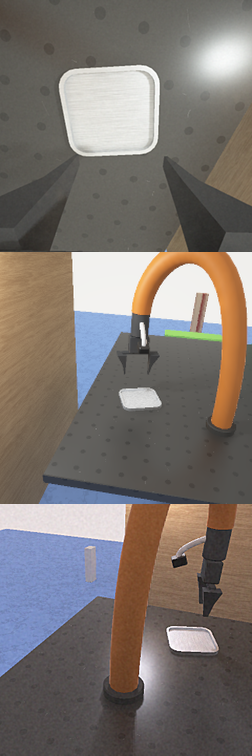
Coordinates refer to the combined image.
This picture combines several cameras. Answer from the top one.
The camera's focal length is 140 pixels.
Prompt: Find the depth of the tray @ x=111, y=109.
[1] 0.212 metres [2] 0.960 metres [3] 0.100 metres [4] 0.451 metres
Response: [1] 0.212 metres

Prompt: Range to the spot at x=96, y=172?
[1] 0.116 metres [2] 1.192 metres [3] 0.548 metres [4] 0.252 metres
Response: [4] 0.252 metres

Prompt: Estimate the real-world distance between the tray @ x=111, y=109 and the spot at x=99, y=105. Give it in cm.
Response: 1.8 centimetres

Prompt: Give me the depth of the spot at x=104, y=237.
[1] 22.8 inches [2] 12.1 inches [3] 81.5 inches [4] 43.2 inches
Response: [2] 12.1 inches

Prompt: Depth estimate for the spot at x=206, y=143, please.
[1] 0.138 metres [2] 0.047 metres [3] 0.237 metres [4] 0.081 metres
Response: [3] 0.237 metres

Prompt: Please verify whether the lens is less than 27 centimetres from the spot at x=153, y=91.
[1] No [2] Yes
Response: [2] Yes

